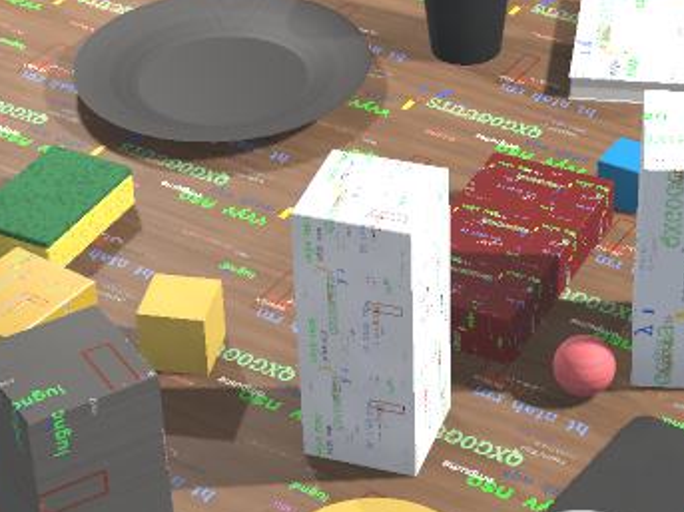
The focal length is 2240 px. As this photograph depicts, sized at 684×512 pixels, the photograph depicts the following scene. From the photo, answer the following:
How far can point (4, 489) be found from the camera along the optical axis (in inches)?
45.92

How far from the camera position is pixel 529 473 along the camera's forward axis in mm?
1381

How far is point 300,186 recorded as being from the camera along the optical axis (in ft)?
5.42

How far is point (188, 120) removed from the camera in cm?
172.4

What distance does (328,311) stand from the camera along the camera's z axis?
1330 mm

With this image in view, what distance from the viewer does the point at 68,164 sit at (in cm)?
162.7

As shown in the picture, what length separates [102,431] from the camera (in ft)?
3.65

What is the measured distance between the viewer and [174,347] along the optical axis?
4.802 ft

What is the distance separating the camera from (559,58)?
1.79 metres
